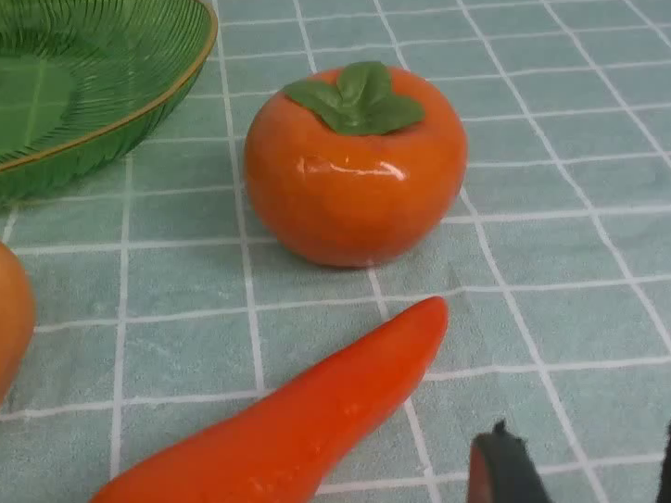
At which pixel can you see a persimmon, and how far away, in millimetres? [354, 171], 289 mm
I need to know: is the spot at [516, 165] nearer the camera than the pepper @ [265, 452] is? nope
